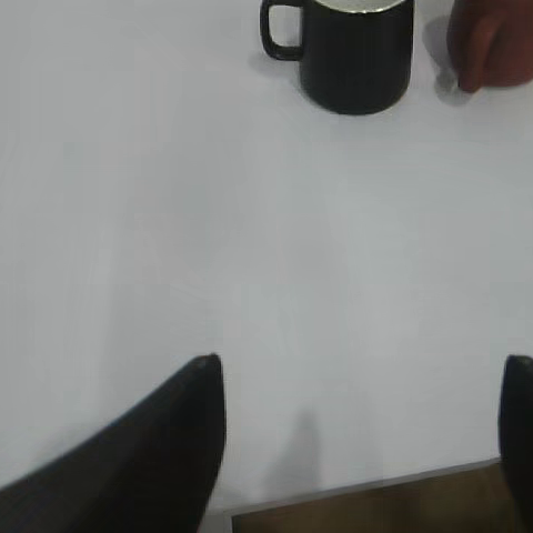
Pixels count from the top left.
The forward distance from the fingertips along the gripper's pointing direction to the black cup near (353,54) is 317 mm.
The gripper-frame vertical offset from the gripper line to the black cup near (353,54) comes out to 64 mm up.
